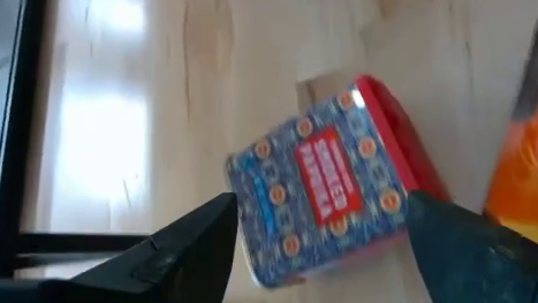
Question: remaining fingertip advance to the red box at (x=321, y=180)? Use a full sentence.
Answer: In the pointing direction, the distance still to close between the jaws and the red box at (x=321, y=180) is 0.038 m.

